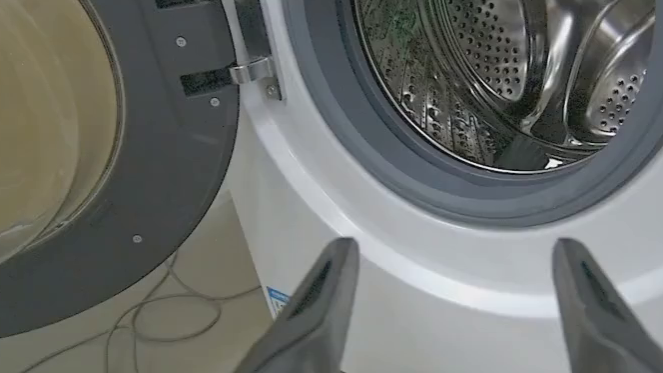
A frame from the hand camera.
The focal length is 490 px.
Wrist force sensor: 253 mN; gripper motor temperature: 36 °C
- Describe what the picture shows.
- A gripper is in front of an open front-loading washing machine, with the door swung out to the left and a cable lying on the floor below it.
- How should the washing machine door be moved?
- Swing it gently around its hinge.
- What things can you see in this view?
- A white washing machine with its round door open, a metal drum, a cable on the floor and two gripper fingers.
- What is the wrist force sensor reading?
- The wrist force sensor reads 253 mN.
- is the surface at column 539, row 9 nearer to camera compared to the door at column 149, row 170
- No
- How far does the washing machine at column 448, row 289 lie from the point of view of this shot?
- 45.9 cm.
